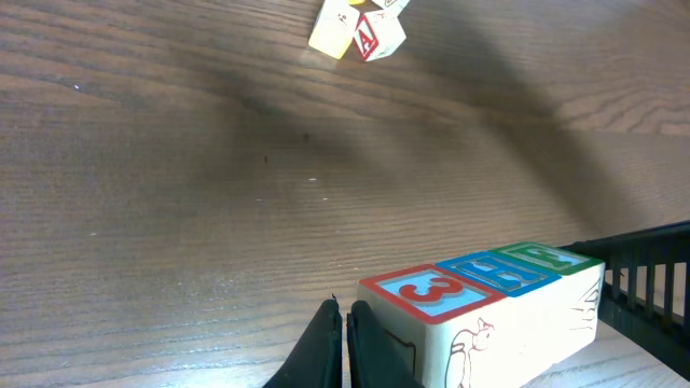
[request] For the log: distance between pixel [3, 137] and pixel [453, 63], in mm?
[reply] About 363mm
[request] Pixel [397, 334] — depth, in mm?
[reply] About 86mm
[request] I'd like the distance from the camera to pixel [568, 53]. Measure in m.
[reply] About 0.448m
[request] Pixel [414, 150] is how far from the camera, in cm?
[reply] About 31.6cm
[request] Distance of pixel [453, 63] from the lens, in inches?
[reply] About 14.2in
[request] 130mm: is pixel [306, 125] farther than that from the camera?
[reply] Yes
